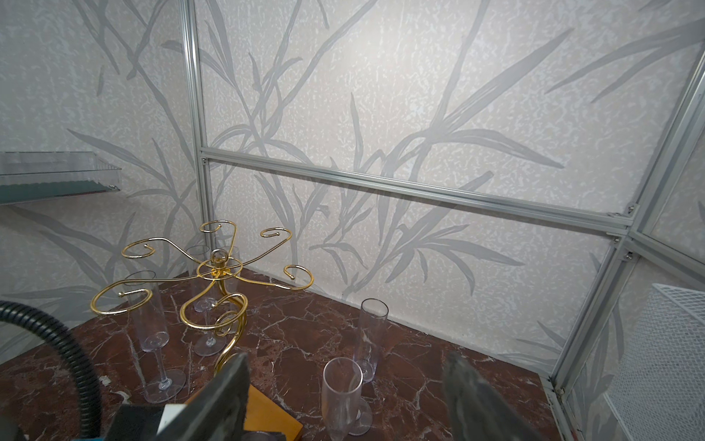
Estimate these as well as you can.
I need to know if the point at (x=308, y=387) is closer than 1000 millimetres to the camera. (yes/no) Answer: Yes.
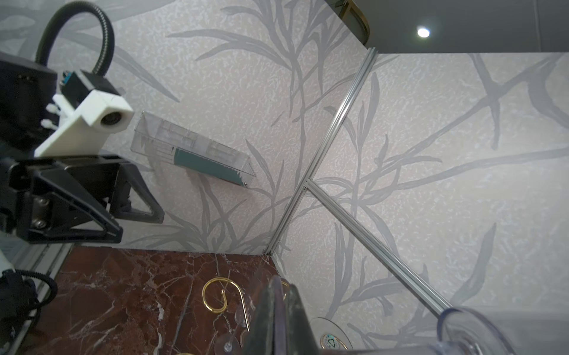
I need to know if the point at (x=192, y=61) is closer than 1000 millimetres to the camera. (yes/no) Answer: Yes.
